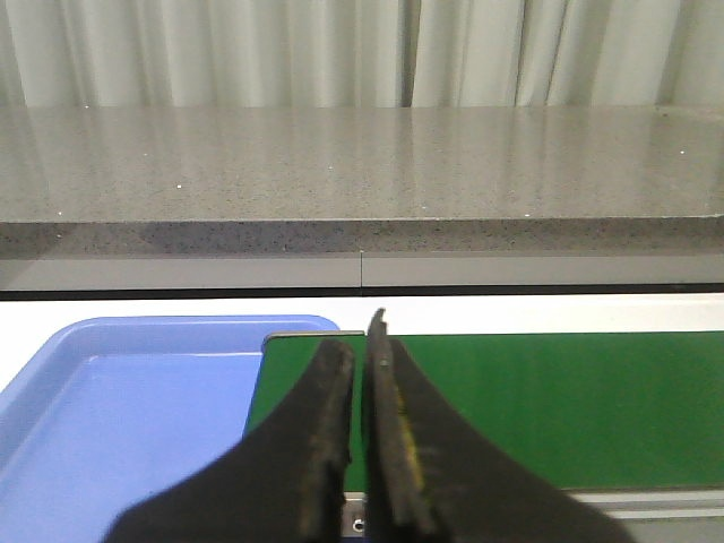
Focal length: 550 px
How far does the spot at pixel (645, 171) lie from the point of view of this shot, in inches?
29.5
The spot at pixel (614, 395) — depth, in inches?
14.6
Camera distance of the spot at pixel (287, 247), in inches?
23.6
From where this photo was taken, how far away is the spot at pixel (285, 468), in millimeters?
70
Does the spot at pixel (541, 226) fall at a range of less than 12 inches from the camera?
no
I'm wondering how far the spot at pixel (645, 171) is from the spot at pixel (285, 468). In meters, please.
0.794
